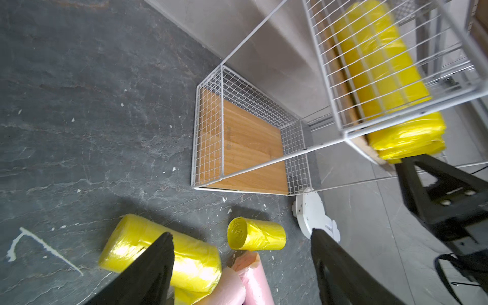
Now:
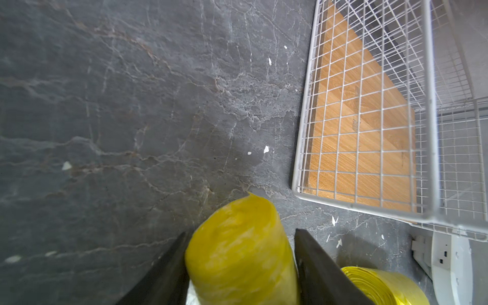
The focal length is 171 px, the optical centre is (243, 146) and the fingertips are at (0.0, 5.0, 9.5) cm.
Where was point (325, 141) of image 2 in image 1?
[205, 158]
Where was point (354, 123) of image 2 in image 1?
[221, 145]
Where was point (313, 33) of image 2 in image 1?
[196, 105]
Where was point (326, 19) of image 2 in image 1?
[203, 97]
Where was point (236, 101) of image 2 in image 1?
[153, 149]
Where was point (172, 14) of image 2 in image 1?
[115, 119]
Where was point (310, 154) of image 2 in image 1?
[198, 166]
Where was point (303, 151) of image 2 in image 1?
[195, 165]
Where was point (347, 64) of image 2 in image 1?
[217, 116]
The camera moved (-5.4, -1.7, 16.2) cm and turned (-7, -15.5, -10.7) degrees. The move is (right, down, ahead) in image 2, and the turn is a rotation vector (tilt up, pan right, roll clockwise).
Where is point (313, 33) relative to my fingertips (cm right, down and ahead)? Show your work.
Same point in image 1: (196, 105)
Lens distortion: small
With the camera's turn undone = (196, 105) rotated by (7, 15.5, 10.7) degrees = (253, 80)
Shift in x = 253 - 313 = -60 px
Pixels from centre = 253 - 243 = 10 px
Depth = (focal length * move right - pixels from centre * move ahead) / shift = (171 * (-5.4) - 10 * 16.2) / (-60) = (-923.4 - 162) / (-60) = -1085.4 / (-60) = 18.1 cm
Right of the camera: about 7.3 cm
Down from the camera: about -11.2 cm
From the fingertips = (right, down, depth) - fingertips = (7.3, -11.2, 18.1) - (0.0, 5.0, 9.5) = (7.3, -16.2, 8.6) cm
Between the fingers? no
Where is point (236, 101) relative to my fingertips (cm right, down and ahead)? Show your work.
Same point in image 1: (153, 149)
Lens distortion: small
With the camera's turn undone = (153, 149) rotated by (7, 15.5, 10.7) degrees = (208, 117)
Shift in x = 208 - 236 = -28 px
Pixels from centre = 208 - 243 = -35 px
Depth = (focal length * move right - pixels from centre * move ahead) / shift = (171 * (-5.4) - (-35) * 16.2) / (-28) = (-923.4 - (-567)) / (-28) = -356.4 / (-28) = 12.7 cm
Right of the camera: about -0.5 cm
Down from the camera: about -3.1 cm
From the fingertips = (right, down, depth) - fingertips = (-0.5, -3.1, 12.7) - (0.0, 5.0, 9.5) = (-0.5, -8.1, 3.2) cm
Between the fingers? no
